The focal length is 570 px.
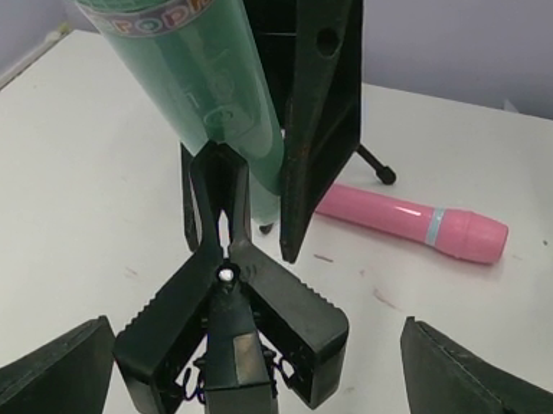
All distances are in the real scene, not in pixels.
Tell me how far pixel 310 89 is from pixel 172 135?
498 mm

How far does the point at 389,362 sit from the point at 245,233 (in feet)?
1.158

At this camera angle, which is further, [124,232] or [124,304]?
[124,232]

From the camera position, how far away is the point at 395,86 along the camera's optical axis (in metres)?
0.811

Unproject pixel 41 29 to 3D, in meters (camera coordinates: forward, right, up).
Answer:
(0.865, -0.350, 0.262)

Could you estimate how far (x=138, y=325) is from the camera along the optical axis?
122 mm

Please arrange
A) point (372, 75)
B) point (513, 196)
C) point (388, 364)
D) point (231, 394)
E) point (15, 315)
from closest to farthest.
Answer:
point (231, 394)
point (388, 364)
point (15, 315)
point (513, 196)
point (372, 75)

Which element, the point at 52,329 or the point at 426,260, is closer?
the point at 52,329

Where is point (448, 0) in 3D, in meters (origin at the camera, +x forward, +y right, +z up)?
(0.712, 0.210, 0.251)

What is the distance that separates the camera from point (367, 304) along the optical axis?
19.82 inches

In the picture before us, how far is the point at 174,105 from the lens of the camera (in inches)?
5.75

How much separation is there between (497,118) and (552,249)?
0.221 metres

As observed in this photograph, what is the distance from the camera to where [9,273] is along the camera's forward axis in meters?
0.530

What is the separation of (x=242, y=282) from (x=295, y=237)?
0.085 m

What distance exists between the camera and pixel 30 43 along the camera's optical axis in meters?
0.847

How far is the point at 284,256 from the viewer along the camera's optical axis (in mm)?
219

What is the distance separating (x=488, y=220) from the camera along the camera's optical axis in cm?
52.1

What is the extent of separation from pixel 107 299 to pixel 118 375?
0.083 metres

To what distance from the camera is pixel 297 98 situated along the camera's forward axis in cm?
21.0

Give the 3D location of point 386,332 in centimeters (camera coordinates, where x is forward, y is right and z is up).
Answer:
(48.0, 9.5, -10.9)

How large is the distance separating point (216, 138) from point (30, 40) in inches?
31.26

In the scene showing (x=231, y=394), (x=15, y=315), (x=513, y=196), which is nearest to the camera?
(x=231, y=394)
